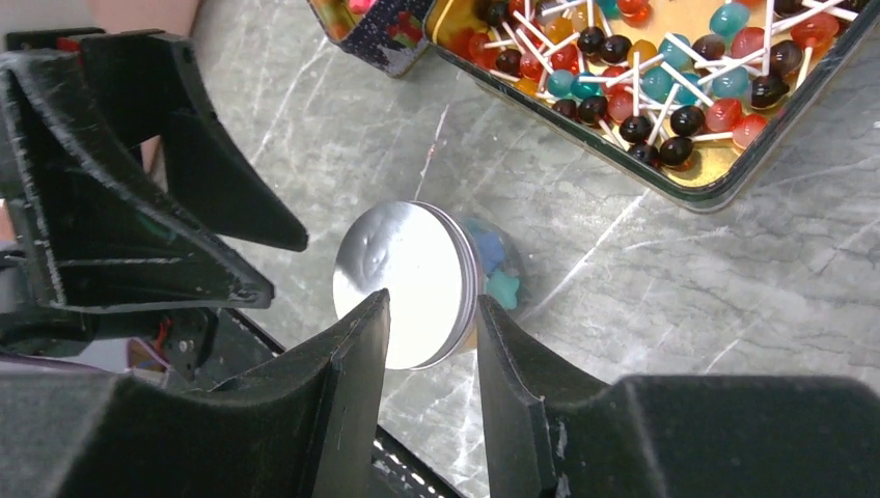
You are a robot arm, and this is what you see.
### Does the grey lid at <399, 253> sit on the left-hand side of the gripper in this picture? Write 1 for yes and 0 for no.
1

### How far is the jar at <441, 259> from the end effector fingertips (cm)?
5.7

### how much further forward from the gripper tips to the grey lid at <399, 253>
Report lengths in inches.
2.2

